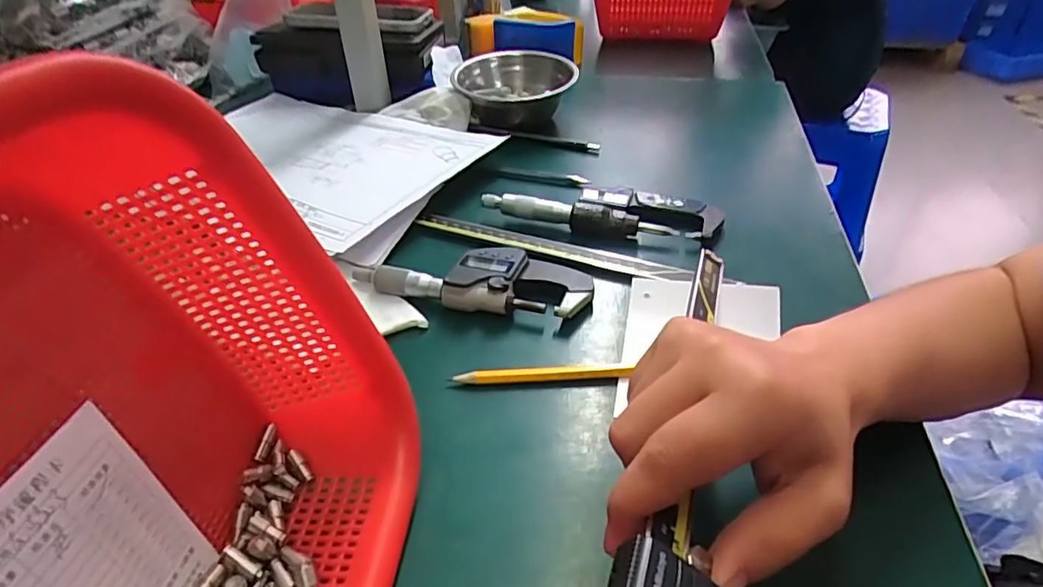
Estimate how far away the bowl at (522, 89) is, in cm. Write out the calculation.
Endpoints: (450, 81), (579, 74)
Physical size: about 13.7 cm
Size in pixels = sqrt((579 - 450)^2 + (81 - 74)^2) = 129 px
Focal length: about 560 px
Distance from the camera = focal length * physical size / size in pixels = 560 * 13.7 / 129 = 59.5 cm
